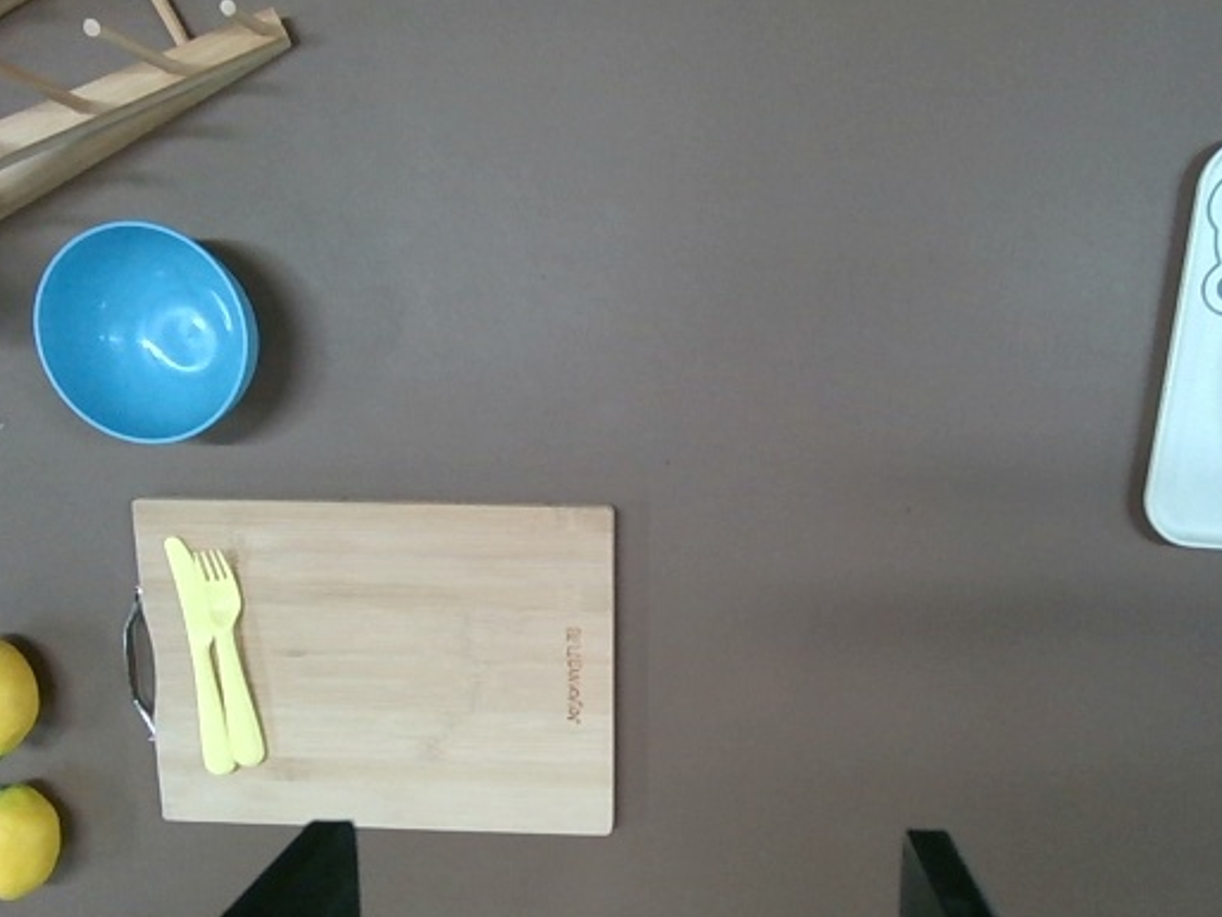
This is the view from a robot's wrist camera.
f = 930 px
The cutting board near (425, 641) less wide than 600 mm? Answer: Yes.
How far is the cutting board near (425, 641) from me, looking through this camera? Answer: About 642 mm.
